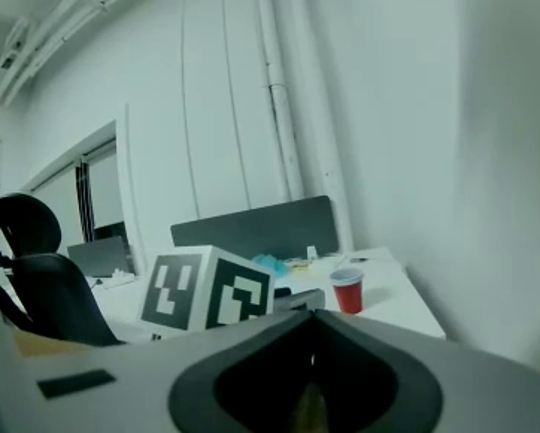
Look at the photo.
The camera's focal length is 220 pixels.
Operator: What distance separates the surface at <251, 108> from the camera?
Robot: 106.3 cm
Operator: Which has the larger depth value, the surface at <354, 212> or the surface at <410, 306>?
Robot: the surface at <354, 212>
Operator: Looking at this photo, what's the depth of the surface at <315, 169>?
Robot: 98.9 cm
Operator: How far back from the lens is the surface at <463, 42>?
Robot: 21.5 cm
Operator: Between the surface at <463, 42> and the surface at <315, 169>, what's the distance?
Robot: 78.2 cm
